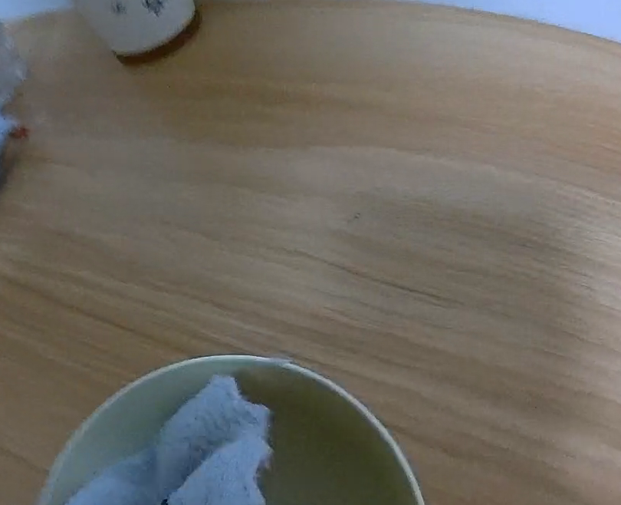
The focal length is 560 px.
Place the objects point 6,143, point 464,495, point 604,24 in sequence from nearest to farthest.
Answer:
point 464,495, point 604,24, point 6,143

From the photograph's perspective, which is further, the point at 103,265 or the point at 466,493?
the point at 103,265

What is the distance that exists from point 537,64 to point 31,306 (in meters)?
0.301

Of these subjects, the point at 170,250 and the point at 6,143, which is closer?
the point at 170,250

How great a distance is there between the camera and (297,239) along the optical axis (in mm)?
260

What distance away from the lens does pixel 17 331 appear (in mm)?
277

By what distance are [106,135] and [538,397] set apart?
27.8 centimetres

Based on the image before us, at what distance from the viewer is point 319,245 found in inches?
10.08

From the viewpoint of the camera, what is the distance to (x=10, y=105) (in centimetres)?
39.4

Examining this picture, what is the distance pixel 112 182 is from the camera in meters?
0.313

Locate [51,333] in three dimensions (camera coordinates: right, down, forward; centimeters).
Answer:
(-13.1, 3.8, 27.0)

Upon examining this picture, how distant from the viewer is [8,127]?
1.129 feet

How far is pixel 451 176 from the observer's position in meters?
0.258

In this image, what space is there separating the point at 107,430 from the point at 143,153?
0.207 metres

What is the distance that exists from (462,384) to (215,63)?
0.240m

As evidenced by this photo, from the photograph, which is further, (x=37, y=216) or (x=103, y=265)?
(x=37, y=216)

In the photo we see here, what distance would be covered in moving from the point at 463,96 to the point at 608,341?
0.139 metres

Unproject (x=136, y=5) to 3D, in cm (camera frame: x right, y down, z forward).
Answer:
(-9.9, -15.8, 32.6)

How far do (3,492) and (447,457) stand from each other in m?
0.204

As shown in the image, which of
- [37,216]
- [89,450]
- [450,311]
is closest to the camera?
[89,450]

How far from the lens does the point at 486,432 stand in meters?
0.198

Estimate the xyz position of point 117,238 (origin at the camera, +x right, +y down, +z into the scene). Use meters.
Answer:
(-0.099, -0.009, 0.290)

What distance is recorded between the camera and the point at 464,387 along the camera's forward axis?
20.9 centimetres
